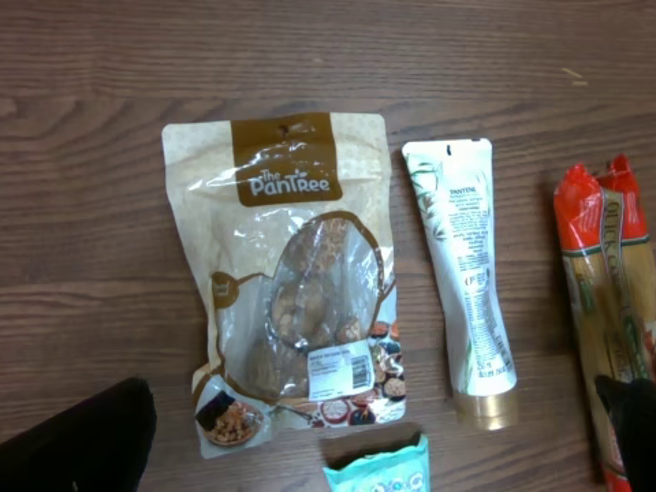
Question: Which has the shorter real-world length, the package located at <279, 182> or the printed white label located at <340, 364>?
Answer: The printed white label.

Question: Which direction, right or left, would a robot push the gold cap located at <485, 412> to get it to the package?
Answer: Left.

Question: Which side is the gold cap located at <485, 412> on compared to the printed white label in the image, right or left?
Answer: Right.

Question: As seen in the frame, should the printed white label be carried up or down to reach the package?
Answer: Up.

